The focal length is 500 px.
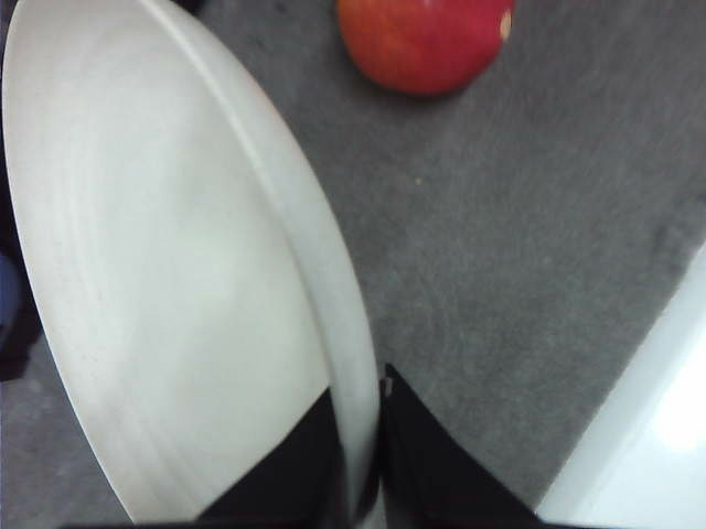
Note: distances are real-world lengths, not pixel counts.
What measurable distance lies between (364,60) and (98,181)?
0.126 meters

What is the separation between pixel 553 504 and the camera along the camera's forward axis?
0.245 meters

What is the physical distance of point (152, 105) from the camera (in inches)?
5.76

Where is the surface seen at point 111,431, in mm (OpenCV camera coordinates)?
(-113, 75, 224)

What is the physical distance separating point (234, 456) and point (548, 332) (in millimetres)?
157

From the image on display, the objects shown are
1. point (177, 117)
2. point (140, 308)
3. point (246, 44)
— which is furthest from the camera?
point (246, 44)

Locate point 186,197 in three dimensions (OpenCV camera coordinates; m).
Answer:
(-0.057, -0.021, 0.158)

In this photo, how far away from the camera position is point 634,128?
0.797 feet

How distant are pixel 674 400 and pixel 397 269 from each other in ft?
0.472

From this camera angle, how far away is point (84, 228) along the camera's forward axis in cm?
20.8

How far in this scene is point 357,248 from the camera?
0.276 m

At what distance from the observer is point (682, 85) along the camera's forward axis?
0.781 feet

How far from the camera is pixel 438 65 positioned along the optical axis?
219mm

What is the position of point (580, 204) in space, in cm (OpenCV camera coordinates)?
(10.5, -2.9, 24.7)

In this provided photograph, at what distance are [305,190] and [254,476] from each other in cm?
4.6

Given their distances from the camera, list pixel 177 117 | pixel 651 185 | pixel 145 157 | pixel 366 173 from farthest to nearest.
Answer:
pixel 366 173 → pixel 651 185 → pixel 145 157 → pixel 177 117

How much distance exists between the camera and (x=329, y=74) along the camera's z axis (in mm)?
287

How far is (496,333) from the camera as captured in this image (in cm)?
25.4

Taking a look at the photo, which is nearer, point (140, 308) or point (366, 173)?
point (140, 308)

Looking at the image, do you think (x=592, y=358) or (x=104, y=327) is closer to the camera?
(x=104, y=327)

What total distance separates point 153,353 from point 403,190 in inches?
5.75

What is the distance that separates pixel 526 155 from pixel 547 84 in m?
0.038

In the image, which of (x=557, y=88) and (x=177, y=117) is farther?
(x=557, y=88)
